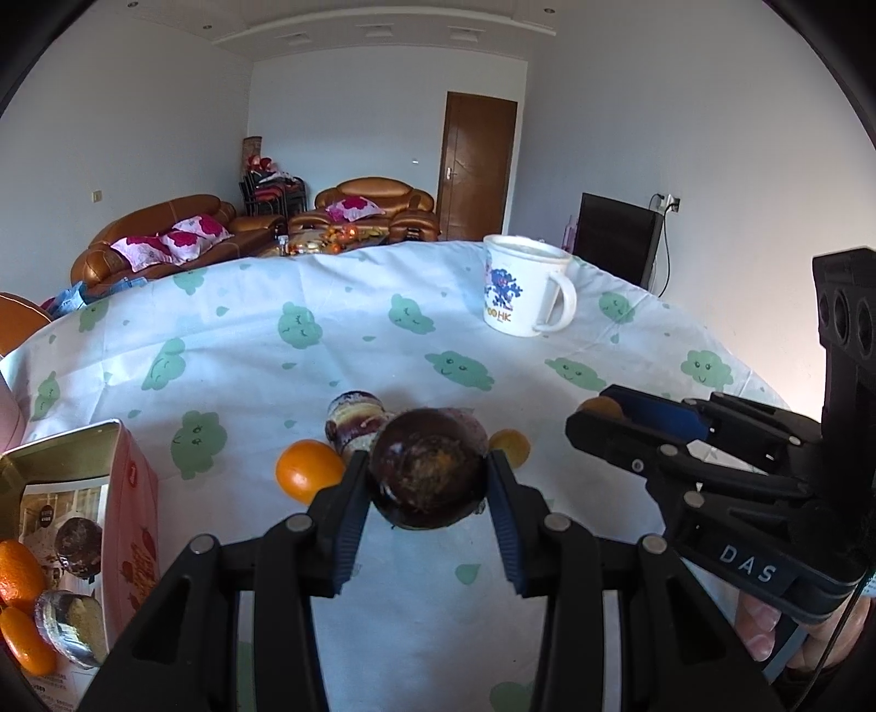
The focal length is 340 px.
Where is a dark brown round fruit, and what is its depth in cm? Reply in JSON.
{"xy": [427, 470], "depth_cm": 10.2}
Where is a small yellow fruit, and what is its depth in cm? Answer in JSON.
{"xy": [512, 441], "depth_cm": 19.5}
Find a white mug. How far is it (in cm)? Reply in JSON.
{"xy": [527, 277], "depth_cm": 31.6}
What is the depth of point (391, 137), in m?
3.272
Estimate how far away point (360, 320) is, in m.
0.351
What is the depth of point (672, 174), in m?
1.079
